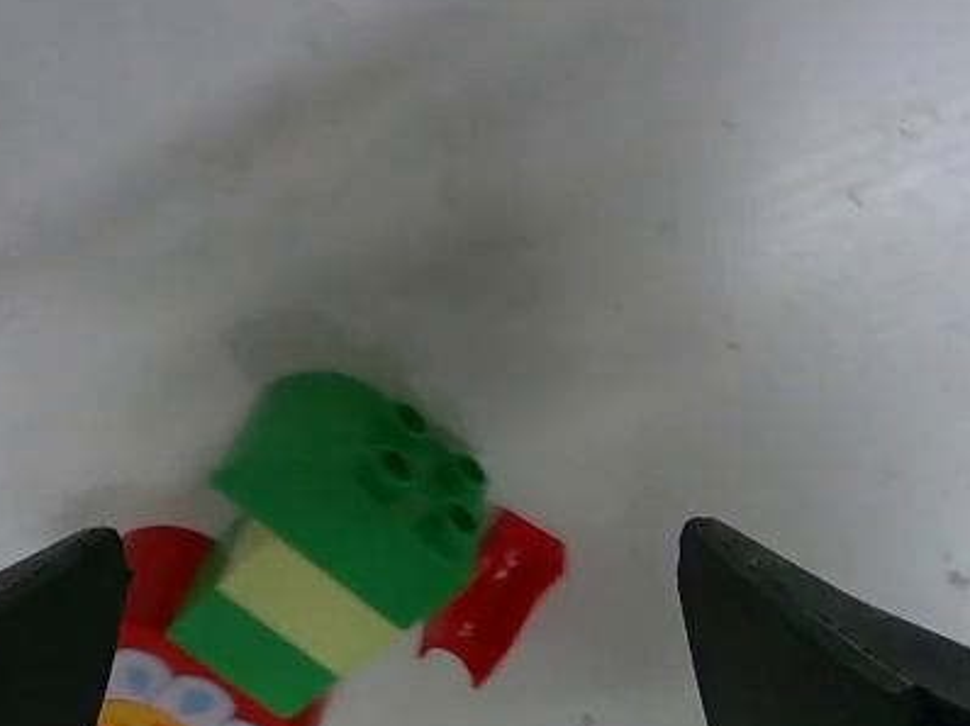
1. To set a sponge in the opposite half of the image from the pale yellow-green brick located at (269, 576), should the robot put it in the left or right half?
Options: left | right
right
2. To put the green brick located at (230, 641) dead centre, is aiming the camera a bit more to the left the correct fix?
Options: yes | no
yes
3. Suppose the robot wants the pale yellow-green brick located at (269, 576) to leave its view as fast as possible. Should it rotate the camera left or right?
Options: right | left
right
